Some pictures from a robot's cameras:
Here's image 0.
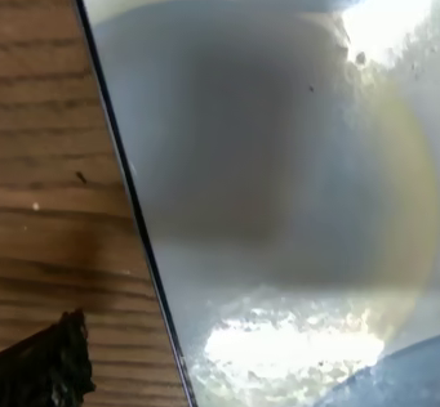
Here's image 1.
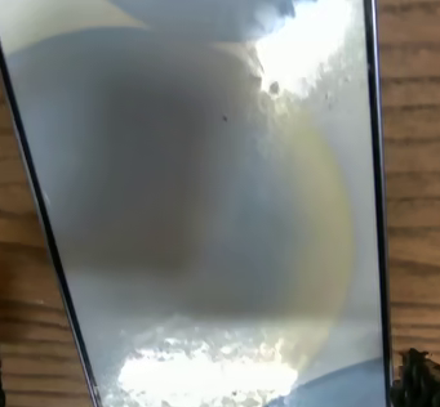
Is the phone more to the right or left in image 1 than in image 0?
Left
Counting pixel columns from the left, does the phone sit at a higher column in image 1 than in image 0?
No
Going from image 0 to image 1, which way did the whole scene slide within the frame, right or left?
Left
